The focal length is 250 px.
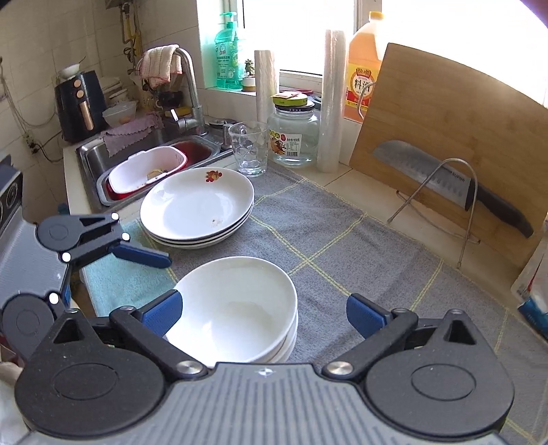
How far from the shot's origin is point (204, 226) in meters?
0.385

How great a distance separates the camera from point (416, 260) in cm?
33.4

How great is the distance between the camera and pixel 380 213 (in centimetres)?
41.9

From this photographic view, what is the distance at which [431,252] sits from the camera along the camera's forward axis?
344 mm

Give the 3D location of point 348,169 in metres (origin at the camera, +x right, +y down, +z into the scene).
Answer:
(0.184, -0.144, 0.534)

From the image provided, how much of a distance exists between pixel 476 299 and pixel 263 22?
93.5 centimetres

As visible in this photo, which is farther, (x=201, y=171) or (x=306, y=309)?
(x=201, y=171)

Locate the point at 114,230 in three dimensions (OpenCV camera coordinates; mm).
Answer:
(-138, -4, 204)

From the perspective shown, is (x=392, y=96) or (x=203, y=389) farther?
(x=392, y=96)

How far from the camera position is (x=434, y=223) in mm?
394

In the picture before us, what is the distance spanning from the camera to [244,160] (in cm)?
48.3

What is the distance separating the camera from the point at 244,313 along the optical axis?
23.6 cm

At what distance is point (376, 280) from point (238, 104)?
66.0cm

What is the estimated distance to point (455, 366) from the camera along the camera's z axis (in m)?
0.042

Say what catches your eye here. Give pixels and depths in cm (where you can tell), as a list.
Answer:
- tumbler [248, 147]: 46.0 cm
- sink [92, 155]: 79.5 cm
- orange bottle [363, 65]: 39.2 cm
- glass jar [293, 134]

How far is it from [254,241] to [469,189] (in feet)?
1.110

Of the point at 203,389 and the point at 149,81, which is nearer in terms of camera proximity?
the point at 203,389

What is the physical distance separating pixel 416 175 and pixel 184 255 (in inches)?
14.87
